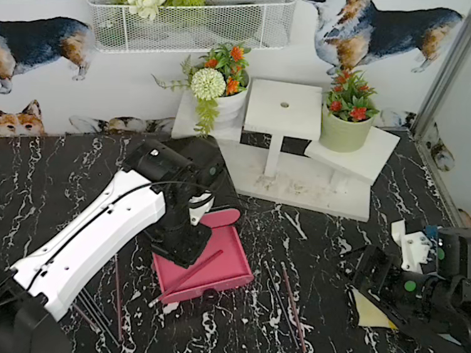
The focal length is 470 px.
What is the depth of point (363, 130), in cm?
93.8
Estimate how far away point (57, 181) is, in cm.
114.8
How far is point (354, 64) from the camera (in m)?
1.135
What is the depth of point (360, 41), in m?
1.083
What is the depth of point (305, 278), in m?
0.972
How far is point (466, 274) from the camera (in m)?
0.571
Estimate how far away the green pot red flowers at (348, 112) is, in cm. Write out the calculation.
Real size ~ 9.6 cm
Endpoints: (323, 104), (372, 119)
Size in the image = sqrt((372 - 323)**2 + (119 - 104)**2) = 51 px
Distance from the camera = focal length * real size / size in the image = 470 * 9.6 / 51 = 88.5 cm
